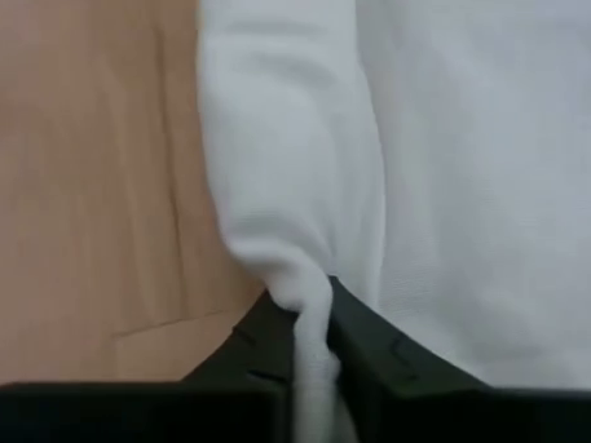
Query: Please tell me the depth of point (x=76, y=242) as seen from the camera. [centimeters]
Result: 11.7
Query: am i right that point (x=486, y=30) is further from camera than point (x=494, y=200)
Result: Yes
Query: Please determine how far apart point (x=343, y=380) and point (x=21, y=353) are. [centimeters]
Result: 8.5
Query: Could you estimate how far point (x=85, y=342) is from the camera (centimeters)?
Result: 10.6
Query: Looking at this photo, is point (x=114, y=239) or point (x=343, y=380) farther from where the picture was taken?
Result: point (x=114, y=239)
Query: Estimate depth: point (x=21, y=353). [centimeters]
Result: 10.5
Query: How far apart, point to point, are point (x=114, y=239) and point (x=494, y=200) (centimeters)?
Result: 10.7
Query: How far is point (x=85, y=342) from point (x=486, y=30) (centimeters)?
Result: 15.6
